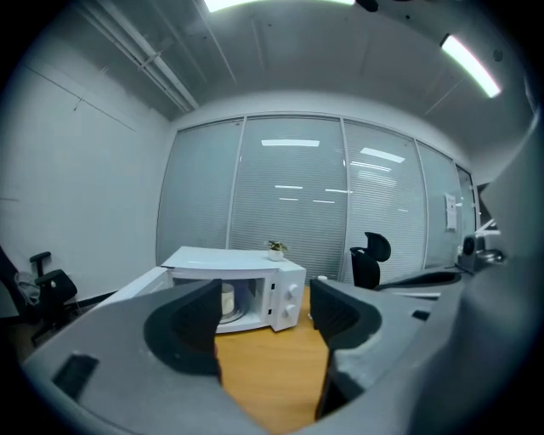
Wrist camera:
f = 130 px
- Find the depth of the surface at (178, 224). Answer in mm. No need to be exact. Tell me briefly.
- Depth: 1289 mm.
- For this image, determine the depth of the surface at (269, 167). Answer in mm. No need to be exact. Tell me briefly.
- About 1203 mm from the camera.
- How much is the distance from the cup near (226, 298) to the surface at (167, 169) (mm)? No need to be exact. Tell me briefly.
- About 1827 mm.
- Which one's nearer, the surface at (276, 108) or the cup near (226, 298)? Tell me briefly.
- The cup near (226, 298), it seems.
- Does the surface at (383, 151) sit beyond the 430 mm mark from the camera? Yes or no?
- Yes.
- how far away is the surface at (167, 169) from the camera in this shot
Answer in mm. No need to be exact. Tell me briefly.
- Approximately 1377 mm.
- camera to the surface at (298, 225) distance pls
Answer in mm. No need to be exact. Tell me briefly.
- Looks like 1119 mm.
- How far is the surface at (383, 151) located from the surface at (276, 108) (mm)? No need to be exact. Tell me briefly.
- About 1316 mm apart.
